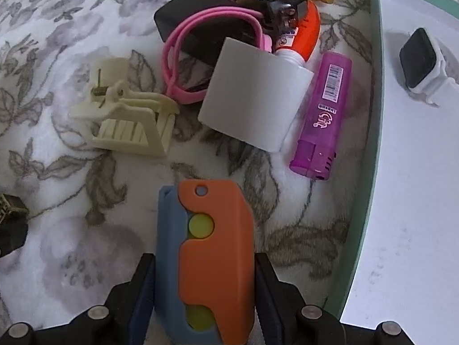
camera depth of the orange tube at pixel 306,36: 13 cm
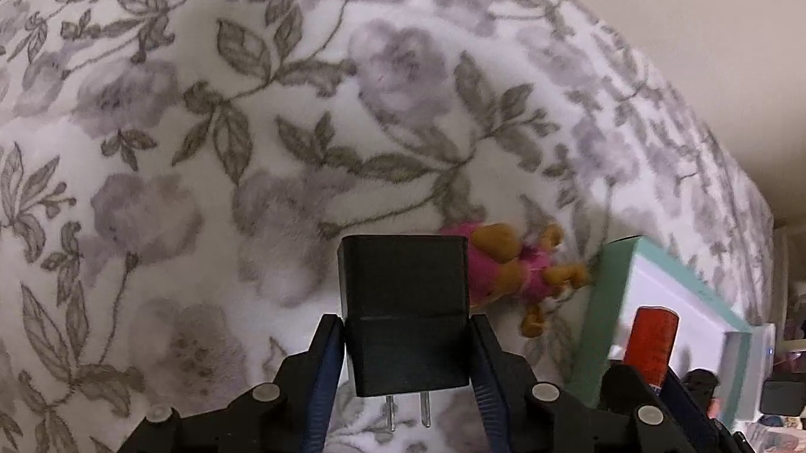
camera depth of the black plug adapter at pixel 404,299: 11 cm
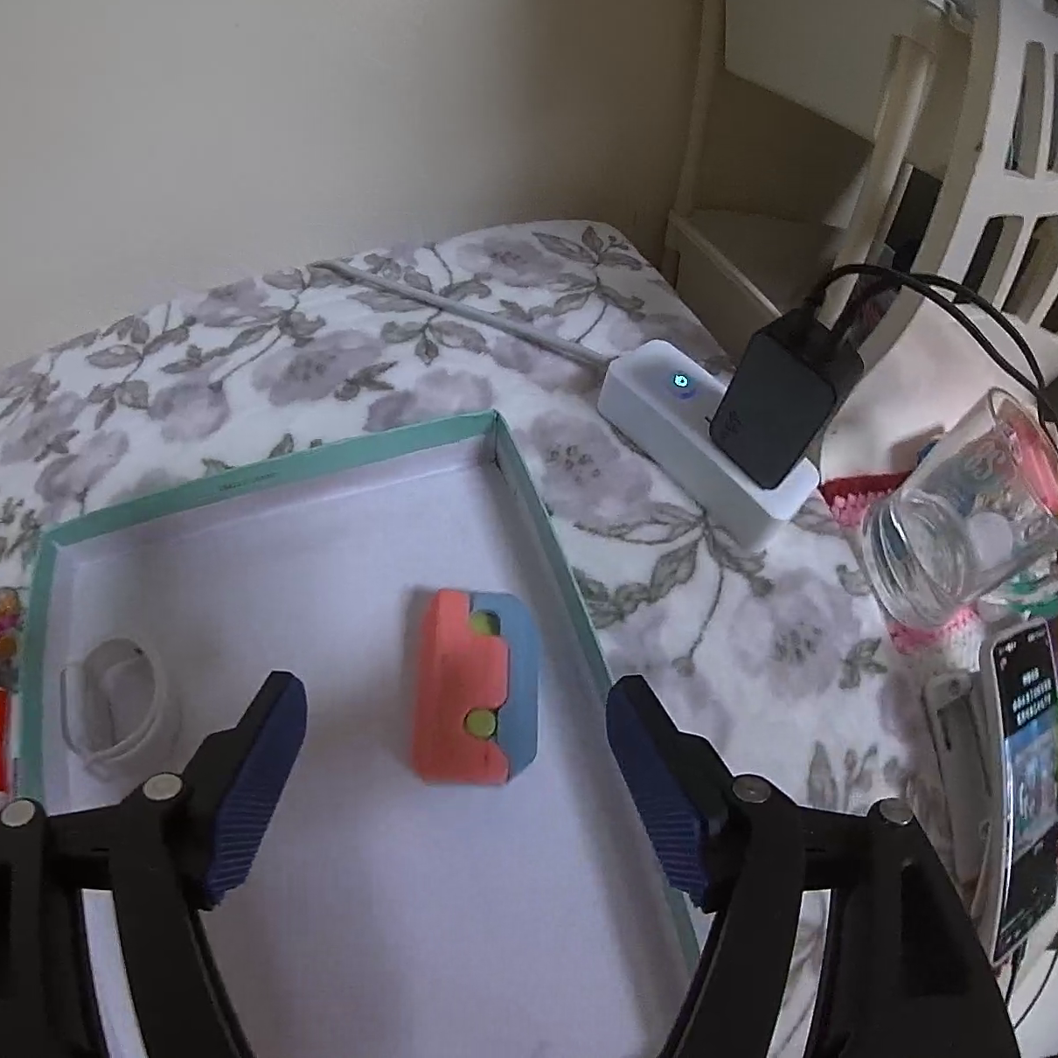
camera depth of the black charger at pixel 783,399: 17 cm
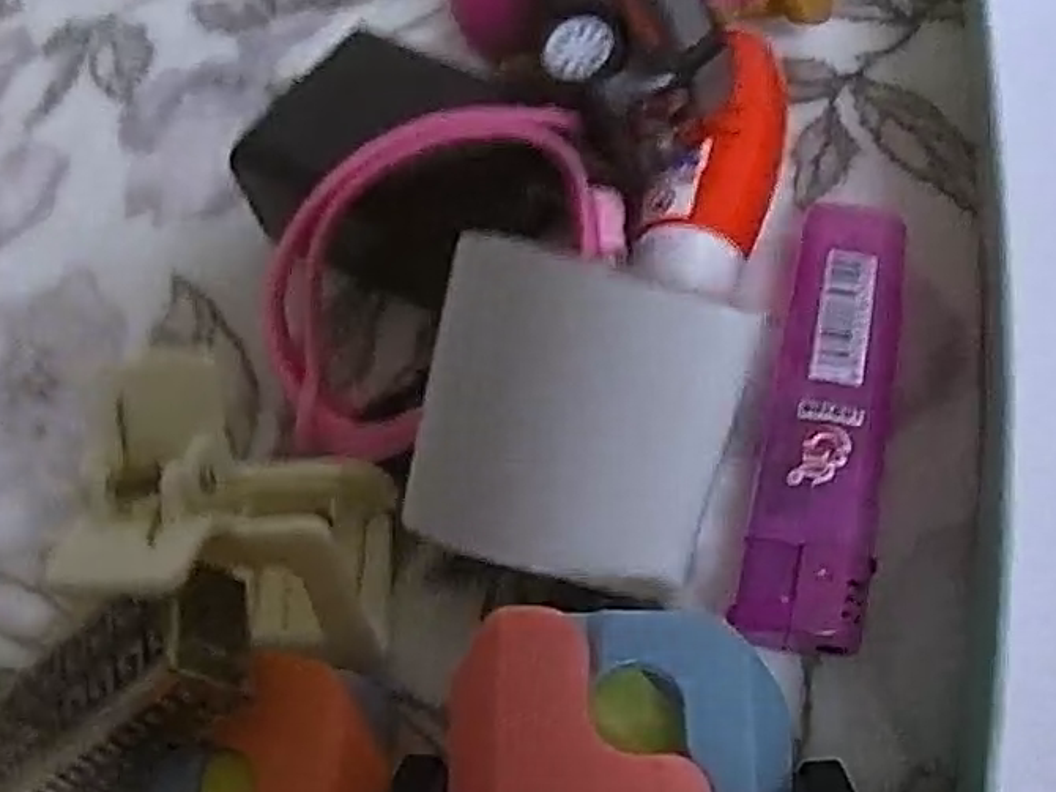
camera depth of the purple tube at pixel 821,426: 15 cm
